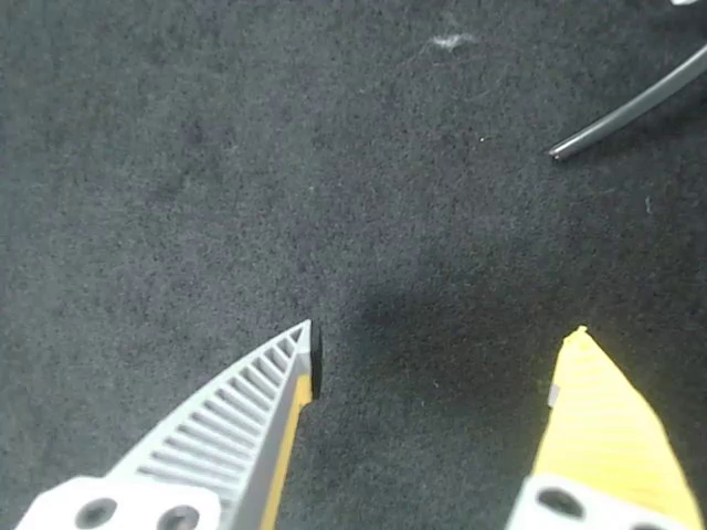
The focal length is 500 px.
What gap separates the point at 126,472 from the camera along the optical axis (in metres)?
0.08

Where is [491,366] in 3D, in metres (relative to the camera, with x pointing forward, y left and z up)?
(0.138, -0.041, -0.029)

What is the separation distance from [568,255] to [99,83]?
139 mm

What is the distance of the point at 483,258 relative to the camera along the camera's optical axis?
136 mm

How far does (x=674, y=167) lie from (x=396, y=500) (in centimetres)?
11.7

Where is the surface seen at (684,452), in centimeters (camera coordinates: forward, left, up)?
(13.5, -9.2, -5.2)

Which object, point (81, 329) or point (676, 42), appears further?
point (81, 329)

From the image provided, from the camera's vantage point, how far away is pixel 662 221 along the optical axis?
0.13 meters

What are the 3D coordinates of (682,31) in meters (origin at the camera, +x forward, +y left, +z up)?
(0.126, -0.086, 0.058)

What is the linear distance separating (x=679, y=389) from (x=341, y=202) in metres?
0.10

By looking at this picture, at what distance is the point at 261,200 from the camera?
5.57 inches

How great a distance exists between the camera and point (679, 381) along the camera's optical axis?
13.3cm

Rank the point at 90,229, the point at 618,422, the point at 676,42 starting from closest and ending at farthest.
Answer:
the point at 618,422 < the point at 676,42 < the point at 90,229

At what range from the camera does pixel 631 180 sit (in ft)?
0.43

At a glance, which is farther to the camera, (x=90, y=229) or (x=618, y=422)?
(x=90, y=229)

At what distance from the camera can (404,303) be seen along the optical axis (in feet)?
0.46

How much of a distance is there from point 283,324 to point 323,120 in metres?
0.06

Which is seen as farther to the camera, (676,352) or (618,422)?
(676,352)

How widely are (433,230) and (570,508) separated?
0.08 meters

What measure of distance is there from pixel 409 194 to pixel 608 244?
0.176 ft

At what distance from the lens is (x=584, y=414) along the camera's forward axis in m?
0.09

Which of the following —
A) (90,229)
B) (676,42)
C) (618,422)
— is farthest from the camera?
(90,229)

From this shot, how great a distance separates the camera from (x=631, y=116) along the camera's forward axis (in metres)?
0.13
